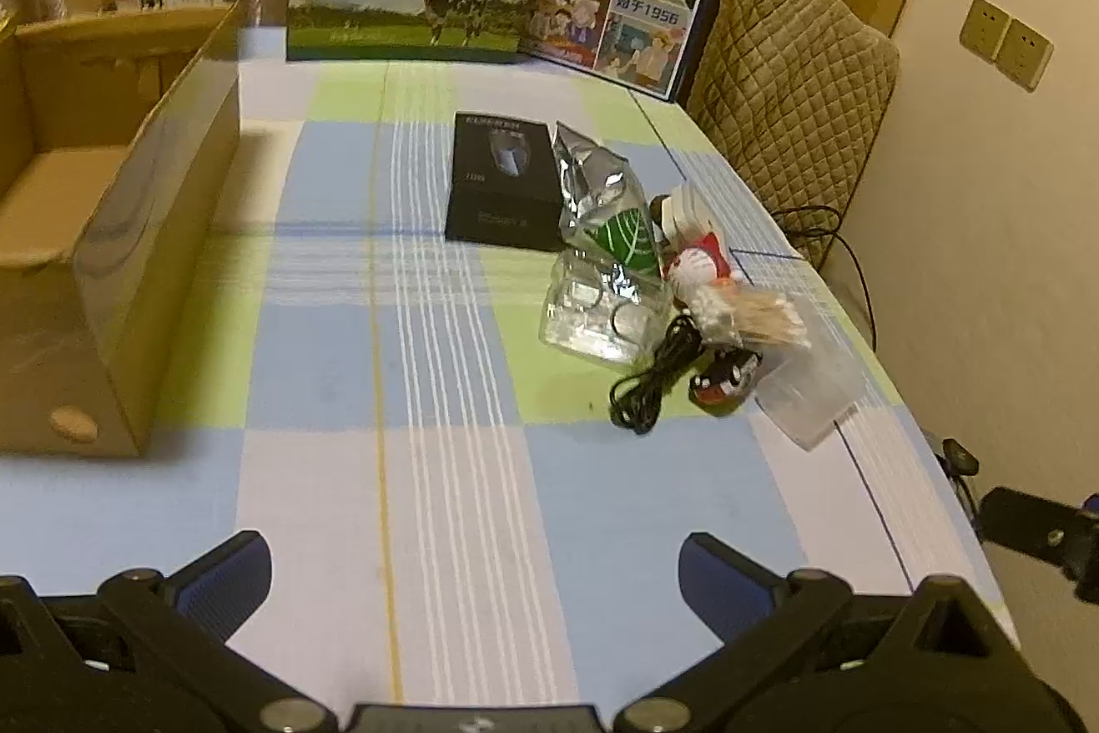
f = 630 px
Carrying the cardboard box at (8, 317) to the black box at (504, 170) means a horizontal move to the right in the frame.
The answer for where the black box at (504, 170) is vertically in the image relative to the cardboard box at (8, 317) is up.
Relative to the cardboard box at (8, 317), the black box at (504, 170) in camera depth is farther.
